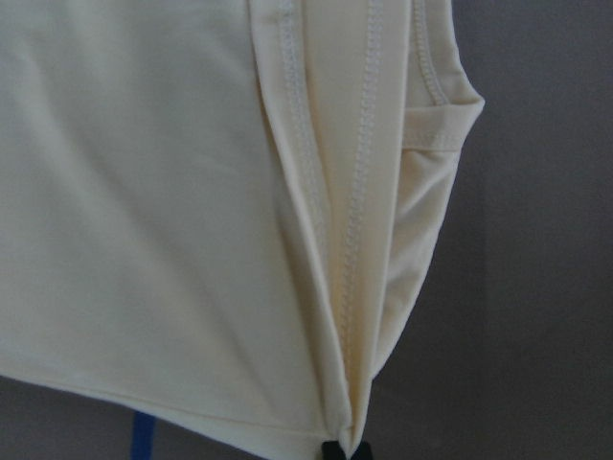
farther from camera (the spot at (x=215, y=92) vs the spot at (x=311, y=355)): The spot at (x=215, y=92)
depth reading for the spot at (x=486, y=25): 19.3 cm
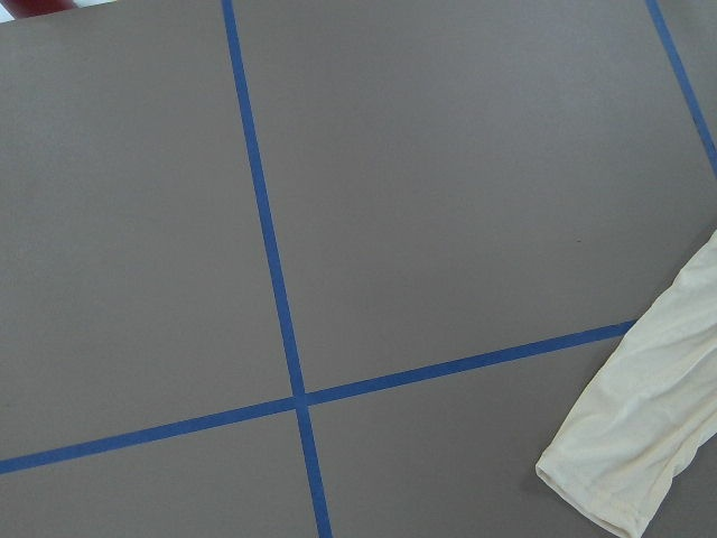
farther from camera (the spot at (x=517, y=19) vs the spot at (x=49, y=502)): The spot at (x=517, y=19)
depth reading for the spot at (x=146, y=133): 45.8 cm
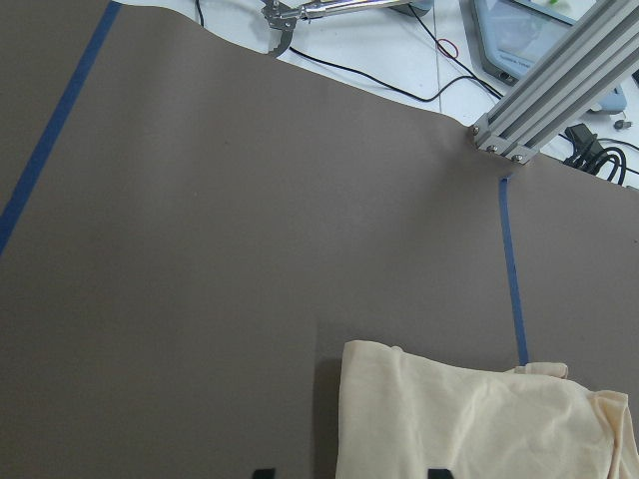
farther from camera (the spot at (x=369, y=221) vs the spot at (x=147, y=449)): The spot at (x=369, y=221)
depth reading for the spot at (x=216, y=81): 40.5 cm
